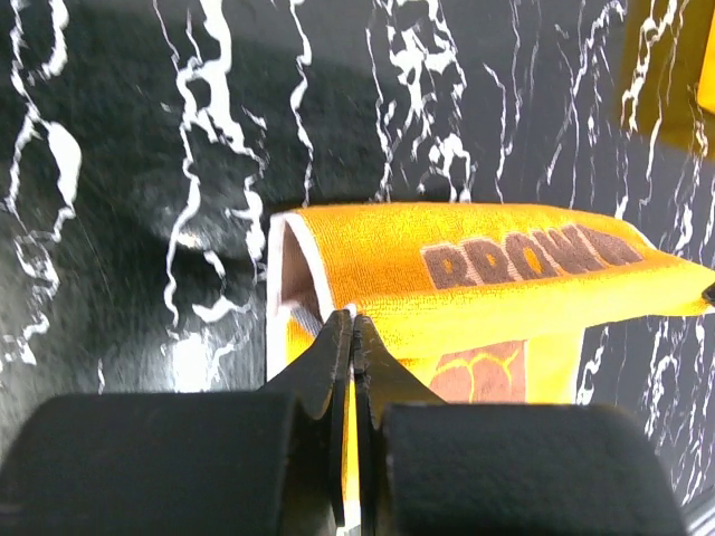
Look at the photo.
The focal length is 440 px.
Looking through the camera, the spot at x=521, y=89 is about 26.4 cm away.
With the spot at x=436, y=262 set to zero depth, the spot at x=630, y=360 sits at 20.8 cm.
The spot at x=571, y=314 lies at roughly 20.5 cm from the camera.
From where the picture was taken, the spot at x=127, y=470 is about 3.1 cm away.
The depth of the spot at x=359, y=172 is 21.4 cm.
The scene depth at the spot at x=116, y=159 is 15.9 cm.
Measured point to point, the spot at x=571, y=314 and the spot at x=436, y=262 are 7.2 cm apart.
